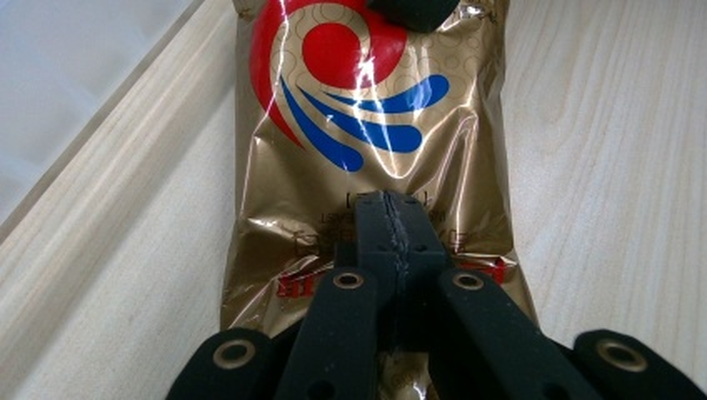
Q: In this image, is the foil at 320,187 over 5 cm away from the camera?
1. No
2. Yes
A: 2.
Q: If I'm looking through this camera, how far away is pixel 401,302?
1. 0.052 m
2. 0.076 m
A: 2.
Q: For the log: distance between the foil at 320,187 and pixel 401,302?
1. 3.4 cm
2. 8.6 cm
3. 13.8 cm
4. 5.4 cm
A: 1.
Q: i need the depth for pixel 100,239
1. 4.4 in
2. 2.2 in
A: 1.
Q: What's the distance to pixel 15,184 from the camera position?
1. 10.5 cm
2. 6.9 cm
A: 1.
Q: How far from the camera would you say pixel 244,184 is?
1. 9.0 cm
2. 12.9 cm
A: 1.
